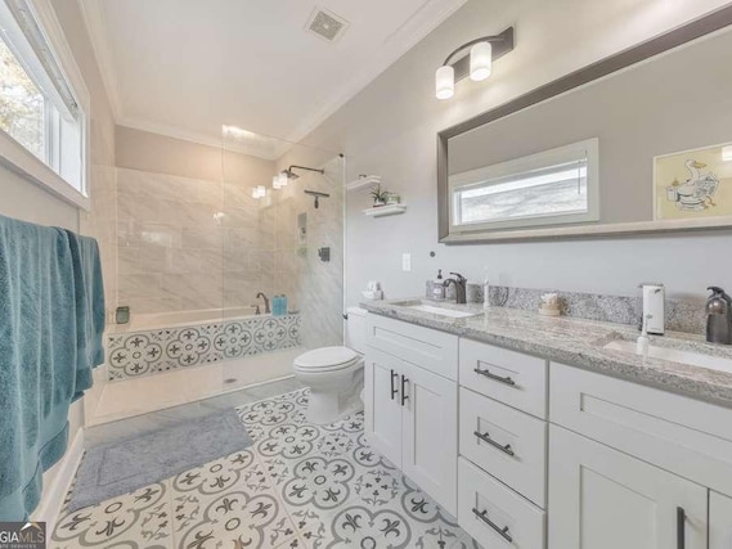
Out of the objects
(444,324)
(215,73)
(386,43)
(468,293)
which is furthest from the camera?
(215,73)

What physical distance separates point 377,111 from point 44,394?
2.39 meters

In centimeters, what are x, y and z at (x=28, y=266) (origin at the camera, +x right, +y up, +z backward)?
(-94, 2, -86)

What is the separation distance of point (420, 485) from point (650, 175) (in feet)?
5.16

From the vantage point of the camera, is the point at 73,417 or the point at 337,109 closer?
the point at 73,417

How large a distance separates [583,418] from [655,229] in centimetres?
75

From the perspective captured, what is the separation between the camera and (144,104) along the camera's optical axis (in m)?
2.95

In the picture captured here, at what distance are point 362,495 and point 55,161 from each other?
241 centimetres

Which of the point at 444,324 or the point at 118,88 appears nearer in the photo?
the point at 444,324

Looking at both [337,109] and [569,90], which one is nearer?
[569,90]

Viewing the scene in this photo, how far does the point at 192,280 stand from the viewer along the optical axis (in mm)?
3517

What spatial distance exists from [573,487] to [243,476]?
5.07 ft

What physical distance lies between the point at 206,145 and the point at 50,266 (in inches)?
124

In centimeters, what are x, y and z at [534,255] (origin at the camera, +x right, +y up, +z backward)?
(82, 9, -141)

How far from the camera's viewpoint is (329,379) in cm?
204

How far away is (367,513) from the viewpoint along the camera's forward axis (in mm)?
1354

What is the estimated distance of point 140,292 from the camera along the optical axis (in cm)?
326

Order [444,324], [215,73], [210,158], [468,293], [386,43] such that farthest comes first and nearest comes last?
[210,158] > [215,73] > [386,43] > [468,293] > [444,324]

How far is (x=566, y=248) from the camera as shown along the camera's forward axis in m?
1.30

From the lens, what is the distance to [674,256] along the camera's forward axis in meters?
1.01

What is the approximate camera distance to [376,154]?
234cm

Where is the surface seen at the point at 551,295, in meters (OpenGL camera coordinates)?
(0.84, -0.09, -1.31)

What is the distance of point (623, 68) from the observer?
3.65ft
